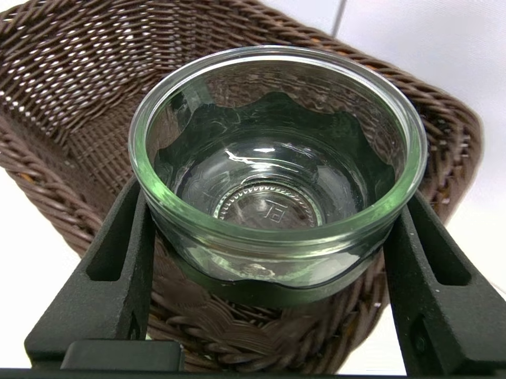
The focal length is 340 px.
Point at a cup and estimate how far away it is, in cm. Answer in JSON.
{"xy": [276, 138], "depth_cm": 13.7}
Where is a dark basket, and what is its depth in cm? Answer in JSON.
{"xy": [47, 74], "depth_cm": 26.2}
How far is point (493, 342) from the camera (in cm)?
6.4
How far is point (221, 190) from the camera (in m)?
0.138
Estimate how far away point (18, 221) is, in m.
0.257
